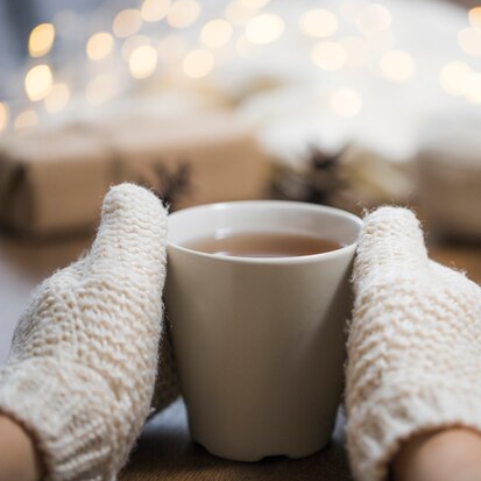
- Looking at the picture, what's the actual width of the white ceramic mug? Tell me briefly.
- 70 mm
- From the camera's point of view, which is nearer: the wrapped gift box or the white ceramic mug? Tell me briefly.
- The white ceramic mug is closer.
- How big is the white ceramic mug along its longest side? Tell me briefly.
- Around 103 mm long.
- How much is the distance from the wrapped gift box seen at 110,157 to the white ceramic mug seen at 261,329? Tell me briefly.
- roughly 438 mm
